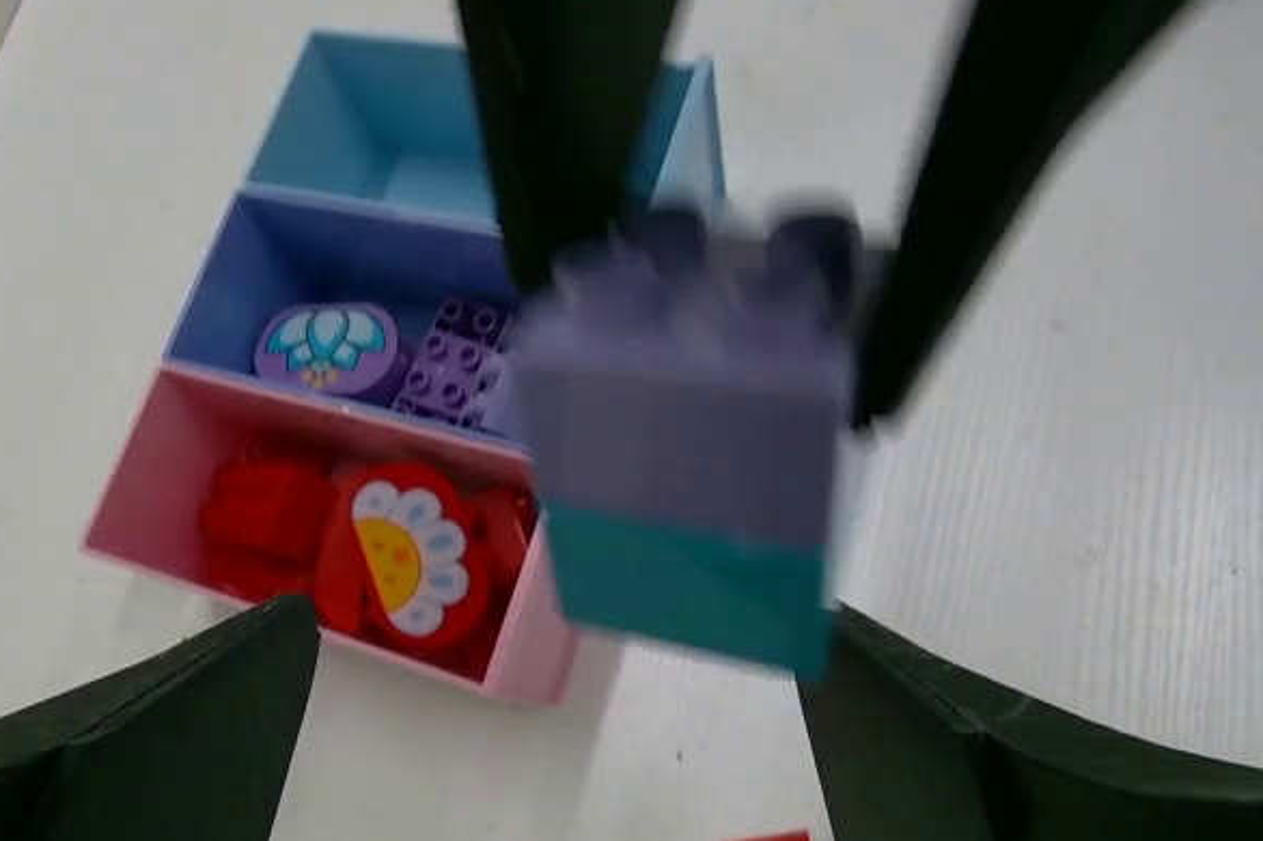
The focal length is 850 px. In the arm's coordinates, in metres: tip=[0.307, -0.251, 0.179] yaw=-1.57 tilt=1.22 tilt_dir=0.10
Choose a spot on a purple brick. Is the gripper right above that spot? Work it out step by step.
Purple brick: at (682, 363)
Where the gripper would land: (685, 703)
Error right in the picture ≈ 0.035 m
Error up in the picture ≈ 0.004 m
Picture right, in the arm's axes = (cos(yaw), sin(yaw)) = (cos(-1.57), sin(-1.57)) = (0.001, -1.000)
Picture up, in the arm's axes = (-sin(yaw), cos(yaw)) = (1.000, 0.001)
Move = error right × picture right + error up × picture up = 0.035 × (0.001, -1.000) + 0.004 × (1.000, 0.001) = (0.004, -0.035) m
Goal = tip + move = (0.307, -0.251) + (0.004, -0.035) = (0.311, -0.286) m
Length of the move = √(0.004² + (-0.035)²) = 0.035 m
Lined up (within 0.02 m)? 0.035 ≥ 0.02, so no
